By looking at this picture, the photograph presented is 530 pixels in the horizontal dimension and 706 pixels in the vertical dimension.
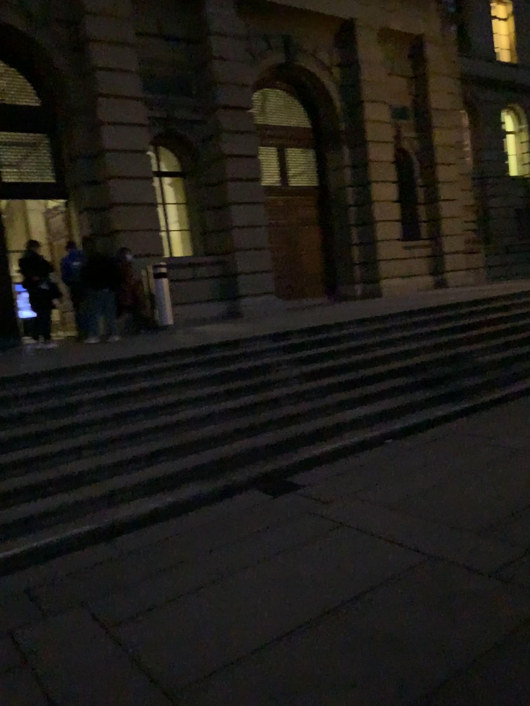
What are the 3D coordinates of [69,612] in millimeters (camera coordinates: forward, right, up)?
(3221, -1065, -1462)

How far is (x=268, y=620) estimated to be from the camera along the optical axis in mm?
2912

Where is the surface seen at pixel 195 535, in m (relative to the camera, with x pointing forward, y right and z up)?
(4.09, -0.47, -1.32)

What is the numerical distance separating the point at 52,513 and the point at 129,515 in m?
0.60

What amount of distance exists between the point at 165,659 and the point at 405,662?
107 cm

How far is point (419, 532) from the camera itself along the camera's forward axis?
3705mm

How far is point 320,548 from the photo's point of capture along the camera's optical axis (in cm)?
366

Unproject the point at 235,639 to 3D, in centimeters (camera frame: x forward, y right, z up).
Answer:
(278, -14, -139)

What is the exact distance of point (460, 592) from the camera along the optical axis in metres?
2.94

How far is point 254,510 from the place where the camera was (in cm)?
445

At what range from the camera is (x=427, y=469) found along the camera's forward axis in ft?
15.8

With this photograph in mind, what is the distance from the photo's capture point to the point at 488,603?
2.81 meters

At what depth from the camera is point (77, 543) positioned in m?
4.14

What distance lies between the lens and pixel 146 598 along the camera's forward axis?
10.7ft
